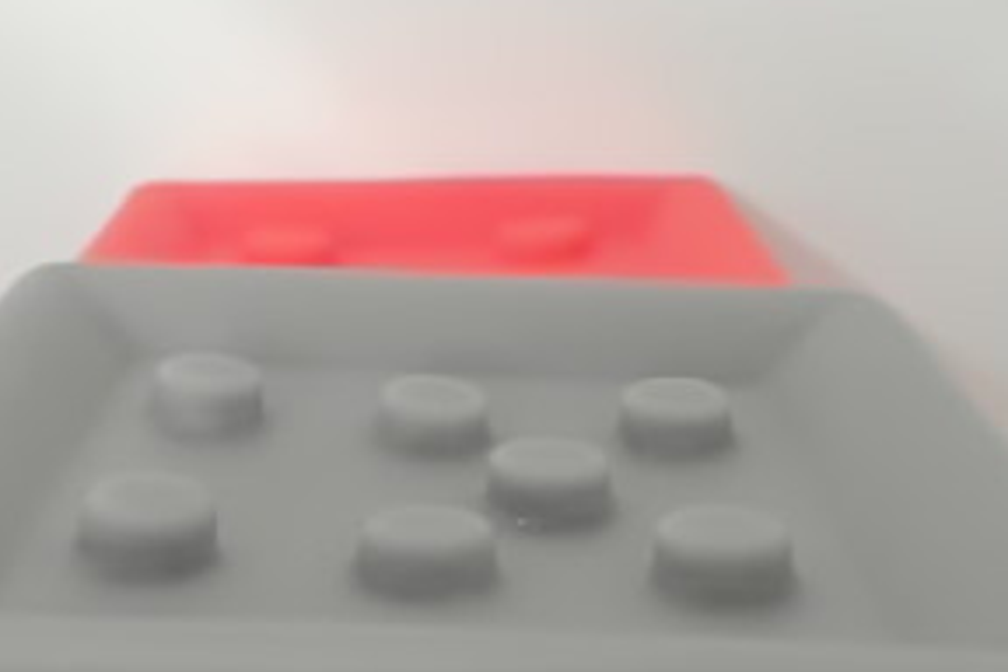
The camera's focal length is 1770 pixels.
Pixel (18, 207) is 0in above the table.
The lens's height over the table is 6in.
